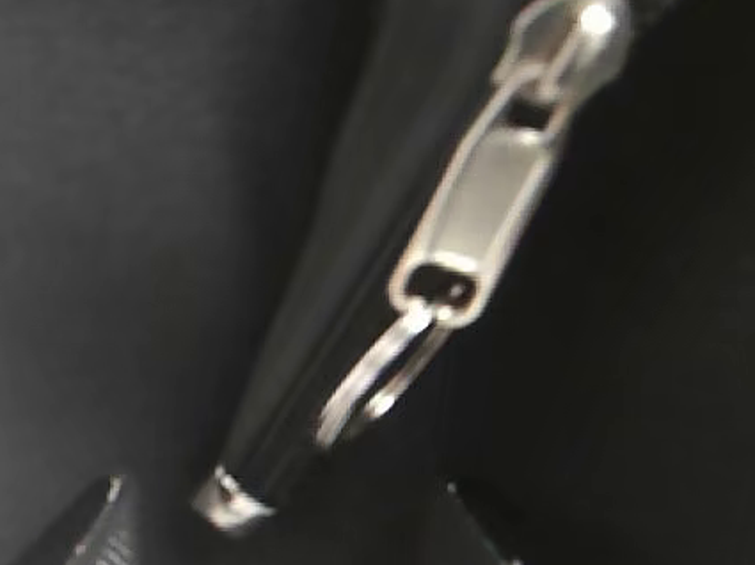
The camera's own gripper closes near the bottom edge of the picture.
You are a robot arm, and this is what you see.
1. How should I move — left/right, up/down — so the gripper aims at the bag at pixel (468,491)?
0.023 m right and 0.011 m up
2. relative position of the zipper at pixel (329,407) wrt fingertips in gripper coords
0.005 m right, 0.024 m up and 0.006 m back
